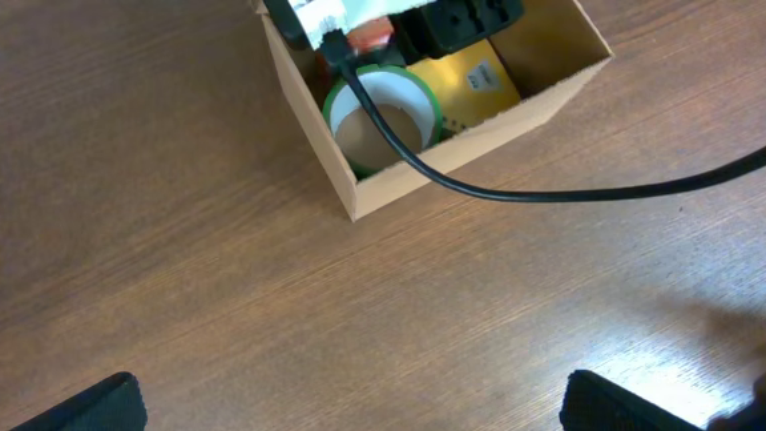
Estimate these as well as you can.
<question>Does hugging the left side of the frame give more or less clearance from the box near column 553, row 51 than hugging the right side?</question>
<answer>more</answer>
<question>Suppose the image were accidentally flipped top-to-bottom. On which side of centre would the box near column 553, row 51 then be, right or left?</question>
<answer>right</answer>
